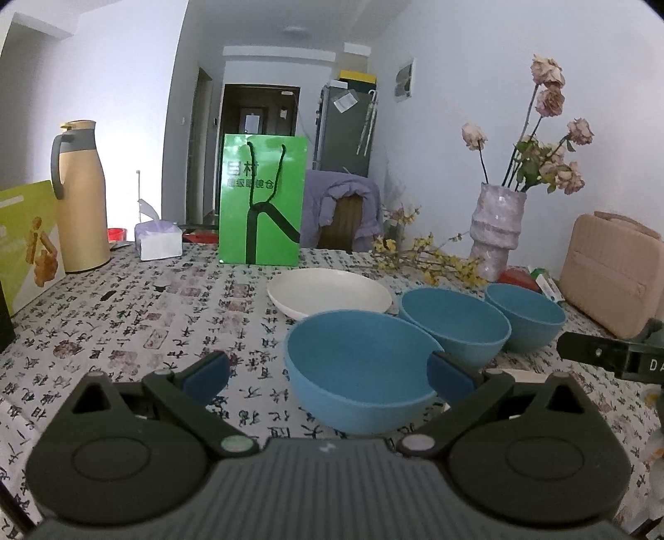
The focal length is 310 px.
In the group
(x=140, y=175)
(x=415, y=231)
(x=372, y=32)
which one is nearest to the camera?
(x=415, y=231)

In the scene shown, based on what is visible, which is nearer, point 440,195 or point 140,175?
point 440,195

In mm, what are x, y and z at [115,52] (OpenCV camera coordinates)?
(-2107, -2211, 1890)

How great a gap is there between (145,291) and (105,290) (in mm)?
86

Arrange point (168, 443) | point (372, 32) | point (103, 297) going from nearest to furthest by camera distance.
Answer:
point (168, 443) < point (103, 297) < point (372, 32)

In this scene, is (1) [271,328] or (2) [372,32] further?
(2) [372,32]

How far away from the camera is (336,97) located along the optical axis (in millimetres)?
2916

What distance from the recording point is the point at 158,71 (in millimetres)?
2100

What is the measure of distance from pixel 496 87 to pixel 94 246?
168.6 cm

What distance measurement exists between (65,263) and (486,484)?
738 millimetres

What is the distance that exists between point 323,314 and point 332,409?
0.13 meters

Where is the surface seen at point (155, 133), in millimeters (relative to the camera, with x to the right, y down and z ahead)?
(-1616, -1335, 2341)

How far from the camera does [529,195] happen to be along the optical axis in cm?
102.7

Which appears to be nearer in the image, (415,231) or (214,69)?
(415,231)

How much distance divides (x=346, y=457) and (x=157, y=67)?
326.8 cm

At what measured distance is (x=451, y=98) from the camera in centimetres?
155.6

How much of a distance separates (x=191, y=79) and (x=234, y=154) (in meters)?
3.18

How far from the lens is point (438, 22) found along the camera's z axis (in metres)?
1.55

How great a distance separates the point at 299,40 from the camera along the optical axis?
3.49m

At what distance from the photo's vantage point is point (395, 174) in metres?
2.47

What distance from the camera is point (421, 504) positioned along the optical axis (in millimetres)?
41

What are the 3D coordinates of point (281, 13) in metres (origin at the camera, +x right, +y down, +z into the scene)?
(-0.564, -3.113, 2.651)

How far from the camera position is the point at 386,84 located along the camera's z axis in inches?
104.43
